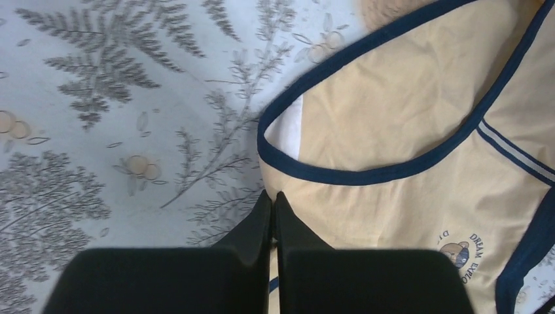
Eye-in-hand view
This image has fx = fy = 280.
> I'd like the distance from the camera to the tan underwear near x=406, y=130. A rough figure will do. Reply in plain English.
In this image, the depth of the tan underwear near x=406, y=130 is roughly 15 cm.
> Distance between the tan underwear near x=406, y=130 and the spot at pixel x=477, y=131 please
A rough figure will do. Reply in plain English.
The 3D distance between the tan underwear near x=406, y=130 and the spot at pixel x=477, y=131 comes to 4 cm.
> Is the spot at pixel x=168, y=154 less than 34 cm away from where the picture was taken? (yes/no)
yes
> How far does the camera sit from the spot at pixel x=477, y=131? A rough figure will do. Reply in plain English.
The spot at pixel x=477, y=131 appears at a camera distance of 16 cm.
